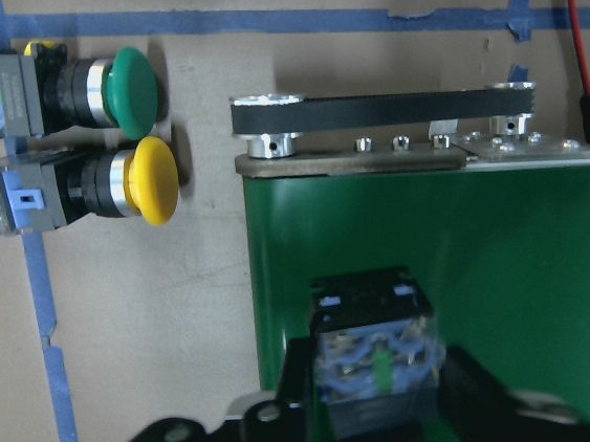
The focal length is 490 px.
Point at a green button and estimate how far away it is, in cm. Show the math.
Pixel: (131, 91)
Opposite edges: (131, 48), (131, 138)
Apparent size = 138 - 48 = 90 px
Actual size ~ 3.7 cm
Depth = focal length * actual size / apparent size = 490 * 3.7 / 90 = 20.1 cm
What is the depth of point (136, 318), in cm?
25.3
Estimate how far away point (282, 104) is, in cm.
16.4
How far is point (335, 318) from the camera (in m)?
0.153
